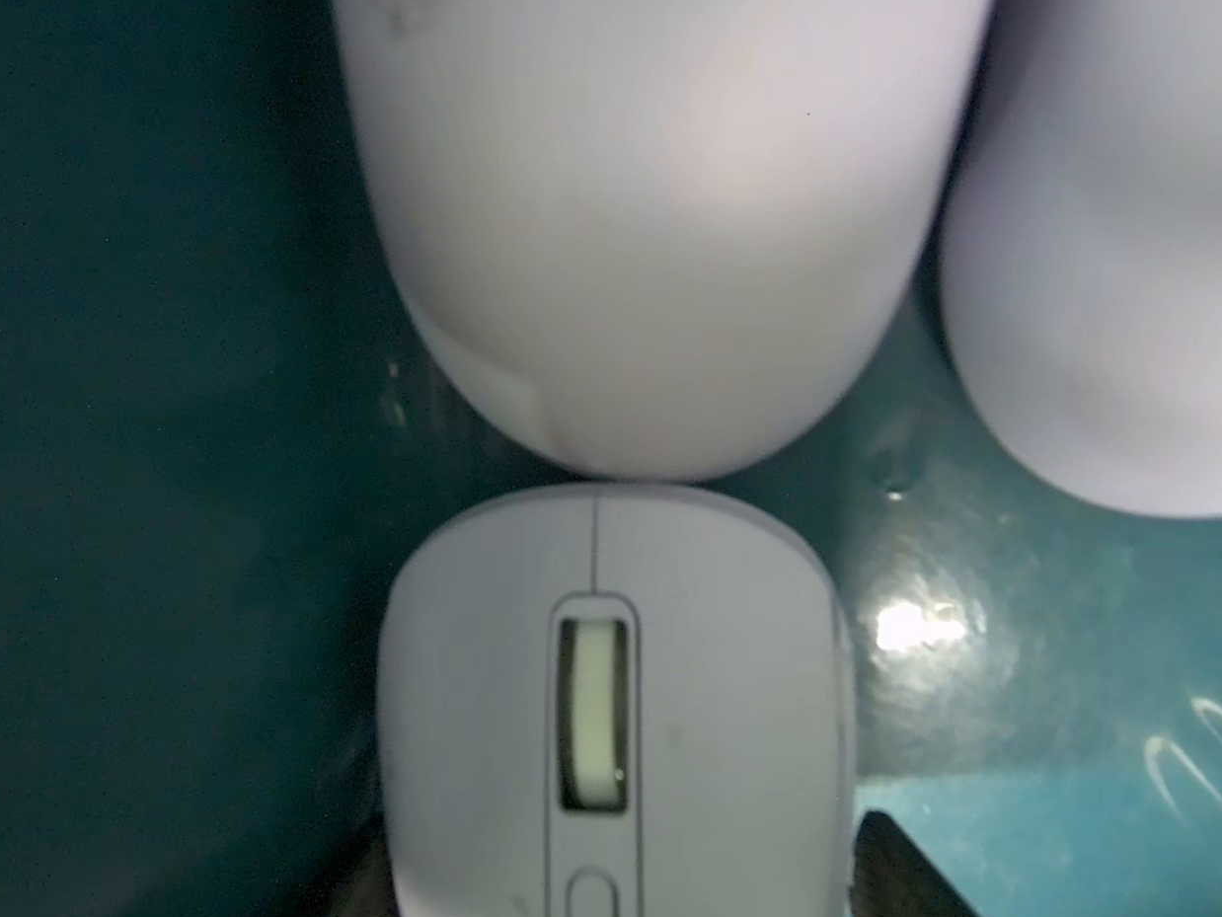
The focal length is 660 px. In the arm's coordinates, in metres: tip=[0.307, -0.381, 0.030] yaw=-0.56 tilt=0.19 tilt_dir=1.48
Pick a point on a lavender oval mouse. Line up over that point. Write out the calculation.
Lavender oval mouse: pixel (613, 728)
Where the gripper would land: (626, 836)
Gap right in the picture: about 0.000 m
Gap up in the picture: about 0.026 m
Picture right, in the arm's axes = (cos(yaw), sin(yaw)) = (cos(-0.56), sin(-0.56)) = (0.847, -0.531)
Picture up, in the arm's axes = (-sin(yaw), cos(yaw)) = (0.531, 0.847)
Move = gap right * picture right + gap up * picture up = 0.000 * (0.847, -0.531) + 0.026 * (0.531, 0.847) = (0.014, 0.022) m
New position = tip + move = (0.307, -0.381) + (0.014, 0.022) = (0.321, -0.359) m
Length of the move = sqrt(0.014^2 + 0.022^2) = 0.026 m
Lined up already (within 0.02 m)? 0.026 >= 0.02, so no
